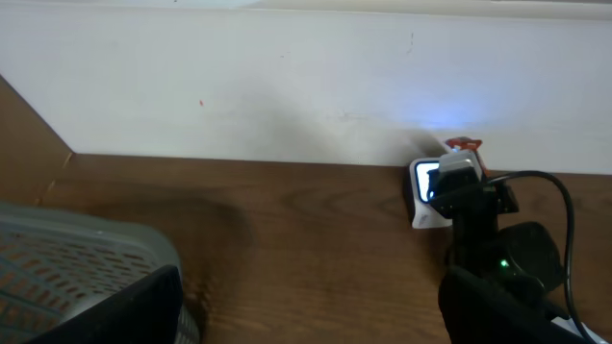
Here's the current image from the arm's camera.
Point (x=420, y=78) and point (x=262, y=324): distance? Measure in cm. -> It's about 49.6 cm.
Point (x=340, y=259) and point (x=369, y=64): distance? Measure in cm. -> It's about 35.6 cm.
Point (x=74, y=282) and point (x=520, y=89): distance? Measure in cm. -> It's about 79.3 cm.
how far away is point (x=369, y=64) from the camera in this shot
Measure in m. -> Depth: 0.508 m.
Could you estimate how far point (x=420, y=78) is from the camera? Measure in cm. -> About 52.4 cm.
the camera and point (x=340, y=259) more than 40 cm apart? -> yes
